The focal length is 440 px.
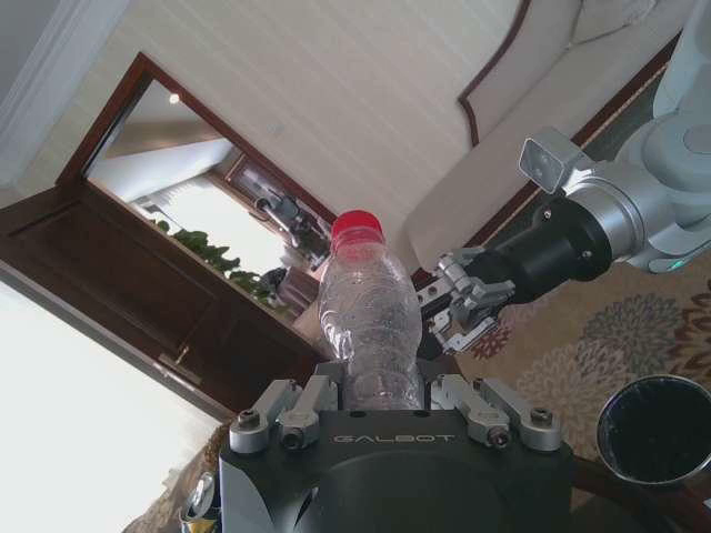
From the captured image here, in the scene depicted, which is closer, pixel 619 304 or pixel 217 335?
pixel 619 304

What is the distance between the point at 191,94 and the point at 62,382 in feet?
5.380

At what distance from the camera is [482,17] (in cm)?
231.3

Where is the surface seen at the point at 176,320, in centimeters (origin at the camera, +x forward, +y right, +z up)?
(230.7, -96.2, -25.6)

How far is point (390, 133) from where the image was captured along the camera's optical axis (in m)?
2.510

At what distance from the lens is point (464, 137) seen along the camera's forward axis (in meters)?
2.519

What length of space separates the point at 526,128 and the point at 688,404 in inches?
60.90

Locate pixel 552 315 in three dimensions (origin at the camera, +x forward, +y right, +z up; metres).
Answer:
(1.651, 0.735, -0.166)

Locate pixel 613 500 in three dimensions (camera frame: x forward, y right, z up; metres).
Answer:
(0.884, 0.520, -0.466)

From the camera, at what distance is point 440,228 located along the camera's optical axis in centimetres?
211.3

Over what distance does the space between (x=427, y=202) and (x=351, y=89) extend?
0.771m

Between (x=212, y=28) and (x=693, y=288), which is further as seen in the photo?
(x=212, y=28)

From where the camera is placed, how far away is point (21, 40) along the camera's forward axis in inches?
83.12

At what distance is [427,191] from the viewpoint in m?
2.631

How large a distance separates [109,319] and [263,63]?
1.542 m

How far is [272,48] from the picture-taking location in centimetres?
234.3

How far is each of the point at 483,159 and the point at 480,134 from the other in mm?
314

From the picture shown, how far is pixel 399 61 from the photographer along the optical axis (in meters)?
2.381

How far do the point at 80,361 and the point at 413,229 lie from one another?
1.796m

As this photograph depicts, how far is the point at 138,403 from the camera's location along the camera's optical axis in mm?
2183
